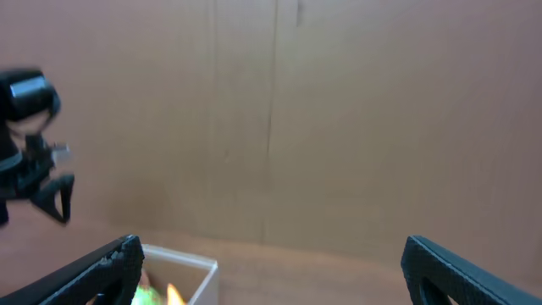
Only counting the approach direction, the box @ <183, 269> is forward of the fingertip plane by 27.4 centimeters.
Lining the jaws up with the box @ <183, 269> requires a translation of 15.0 centimeters left and 31.4 centimeters down.
